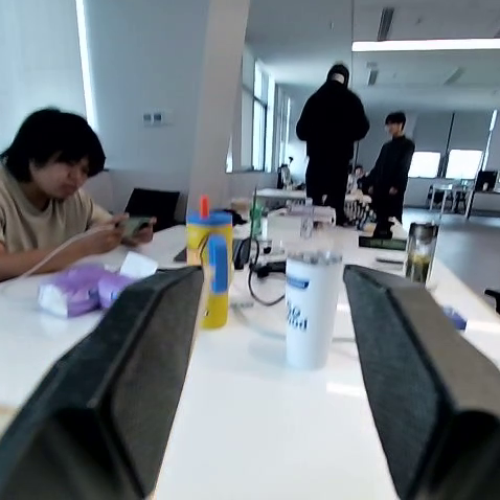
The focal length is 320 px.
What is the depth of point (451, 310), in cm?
66.7
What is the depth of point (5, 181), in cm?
92.6
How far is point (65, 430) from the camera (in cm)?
5.2
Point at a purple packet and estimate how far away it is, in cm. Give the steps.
Location: (69, 295)
Endpoints: (38, 303), (98, 283)
Size in the image = √((98 − 38)² + (303 − 283)²) = 63 px
Real size ≈ 12.6 cm
Depth = focal length × real size / size in the image = 320 × 12.6 / 63 = 64.0 cm
